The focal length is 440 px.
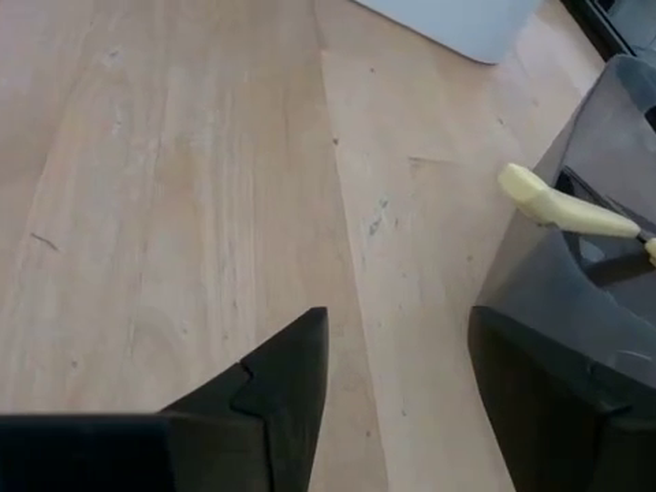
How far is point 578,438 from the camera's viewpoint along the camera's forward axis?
2.37 inches

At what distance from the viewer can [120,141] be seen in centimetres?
22.5

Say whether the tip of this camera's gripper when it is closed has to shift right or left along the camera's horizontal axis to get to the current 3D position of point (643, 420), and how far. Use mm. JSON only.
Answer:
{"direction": "right", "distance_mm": 22}

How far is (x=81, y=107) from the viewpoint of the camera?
0.756 ft

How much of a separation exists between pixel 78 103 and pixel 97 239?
0.085m

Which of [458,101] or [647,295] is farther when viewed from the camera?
[458,101]

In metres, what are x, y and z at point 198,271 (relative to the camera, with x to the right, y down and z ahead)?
(-0.056, 0.011, 0.195)

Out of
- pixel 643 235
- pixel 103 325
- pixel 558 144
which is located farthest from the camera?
pixel 558 144

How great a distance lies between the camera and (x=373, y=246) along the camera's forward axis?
0.226 m

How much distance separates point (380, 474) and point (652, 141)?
10.30 inches

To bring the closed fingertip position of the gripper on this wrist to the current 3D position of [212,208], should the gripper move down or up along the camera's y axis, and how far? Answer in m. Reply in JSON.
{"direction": "up", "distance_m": 0.037}

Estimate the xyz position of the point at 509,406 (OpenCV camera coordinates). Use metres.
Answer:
(0.035, 0.031, 0.082)

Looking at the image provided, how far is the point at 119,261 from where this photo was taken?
18.9 centimetres

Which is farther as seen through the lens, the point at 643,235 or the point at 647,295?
the point at 647,295

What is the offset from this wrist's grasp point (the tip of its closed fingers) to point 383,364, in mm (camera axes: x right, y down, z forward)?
(7, 33, 83)

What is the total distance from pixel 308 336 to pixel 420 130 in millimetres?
234

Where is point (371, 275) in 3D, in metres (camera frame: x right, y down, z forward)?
(0.021, 0.014, 0.215)

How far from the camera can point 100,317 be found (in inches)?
6.88

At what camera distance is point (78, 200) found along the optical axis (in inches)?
7.91

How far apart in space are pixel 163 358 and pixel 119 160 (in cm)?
10.3

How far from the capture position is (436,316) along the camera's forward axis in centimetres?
21.1

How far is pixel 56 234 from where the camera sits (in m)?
0.190

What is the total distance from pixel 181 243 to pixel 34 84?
120 millimetres

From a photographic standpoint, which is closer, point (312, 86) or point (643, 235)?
point (643, 235)

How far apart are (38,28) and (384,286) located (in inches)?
9.43

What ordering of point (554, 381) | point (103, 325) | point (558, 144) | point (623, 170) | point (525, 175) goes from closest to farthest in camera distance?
point (554, 381), point (525, 175), point (103, 325), point (558, 144), point (623, 170)

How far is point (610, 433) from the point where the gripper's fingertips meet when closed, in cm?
5.8
